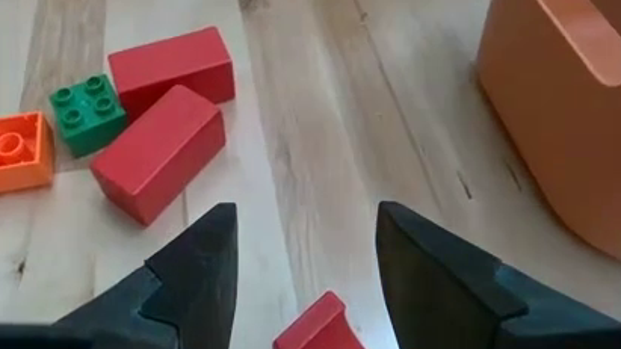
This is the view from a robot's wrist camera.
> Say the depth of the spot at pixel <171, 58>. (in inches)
Depth: 9.7 inches.
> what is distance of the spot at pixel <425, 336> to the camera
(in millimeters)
It's roughly 83 millimeters from the lens.
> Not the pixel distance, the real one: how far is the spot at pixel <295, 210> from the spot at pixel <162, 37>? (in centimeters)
roughly 14.4 centimeters
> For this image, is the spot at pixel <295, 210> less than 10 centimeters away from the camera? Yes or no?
No
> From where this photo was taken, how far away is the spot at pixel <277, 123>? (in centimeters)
26.4 centimeters from the camera.
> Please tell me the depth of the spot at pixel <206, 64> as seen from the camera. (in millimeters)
Around 245 millimeters.
